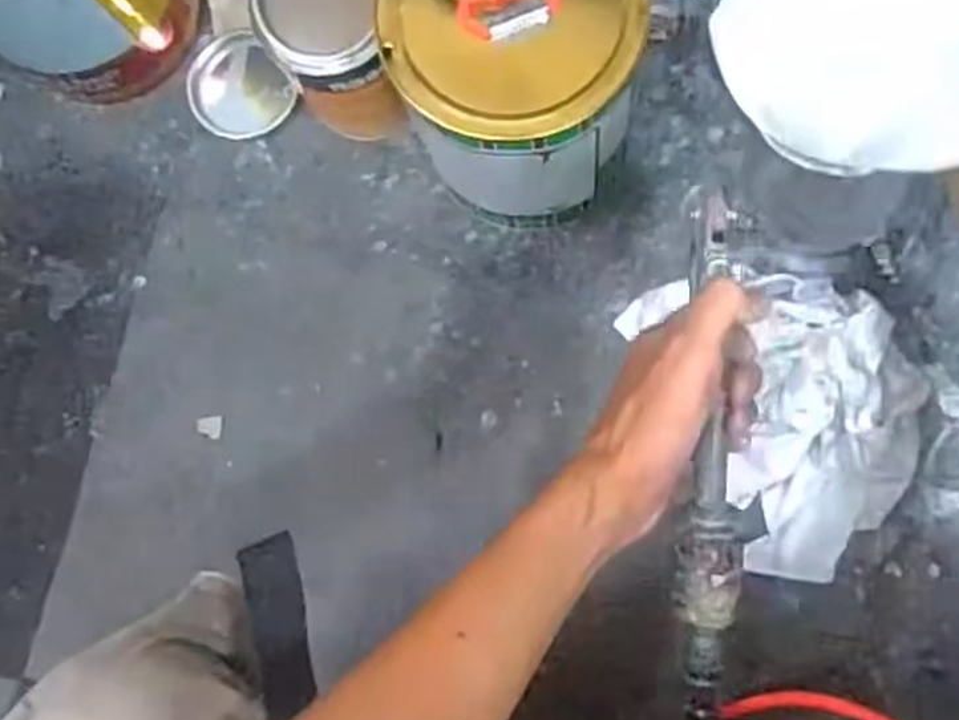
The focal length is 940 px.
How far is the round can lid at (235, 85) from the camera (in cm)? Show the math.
Edge pixels: (201, 48), (272, 134)
Physical size ~ 9.3 cm
Apparent size = sqrt((272 - 201)**2 + (134 - 48)**2) = 112 px
Depth = focal length * physical size / apparent size = 940 * 9.3 / 112 = 78.1 cm
